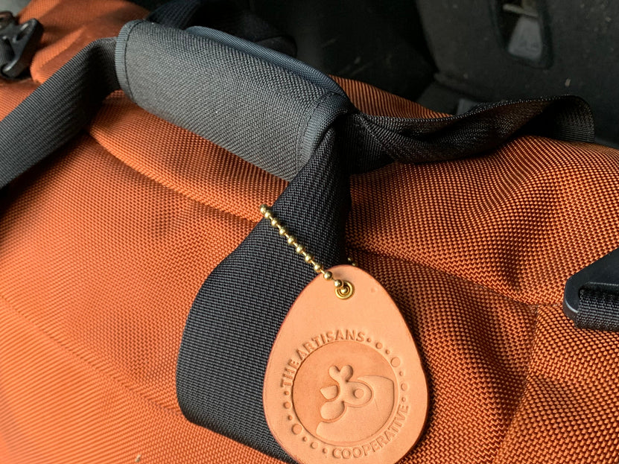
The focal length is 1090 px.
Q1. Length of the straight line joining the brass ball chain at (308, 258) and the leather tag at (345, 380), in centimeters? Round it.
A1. Around 5 cm

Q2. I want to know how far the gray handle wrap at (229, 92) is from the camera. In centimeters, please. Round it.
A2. Around 45 cm

